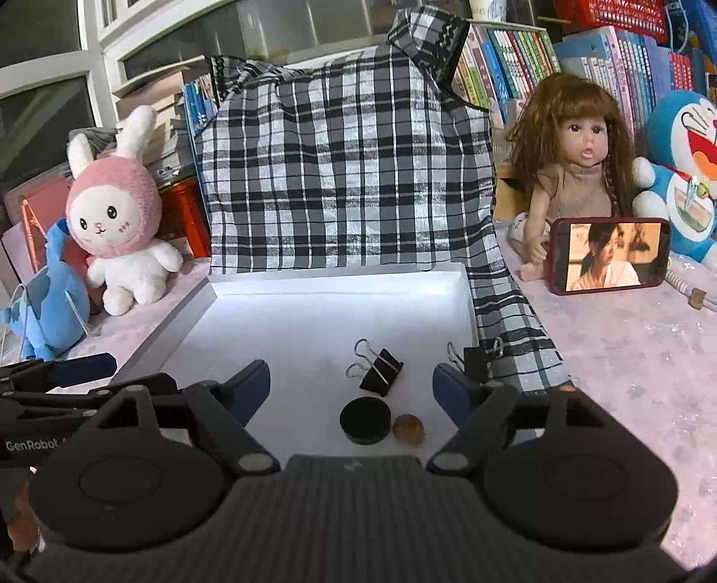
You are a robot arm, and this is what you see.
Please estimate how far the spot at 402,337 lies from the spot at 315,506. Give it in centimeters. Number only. 24.7
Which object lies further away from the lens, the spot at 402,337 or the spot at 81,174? spot at 81,174
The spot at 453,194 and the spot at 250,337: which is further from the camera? spot at 453,194
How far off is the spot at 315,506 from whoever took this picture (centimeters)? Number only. 4.5
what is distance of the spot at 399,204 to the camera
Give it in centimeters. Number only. 41.1
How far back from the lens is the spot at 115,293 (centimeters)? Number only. 42.4
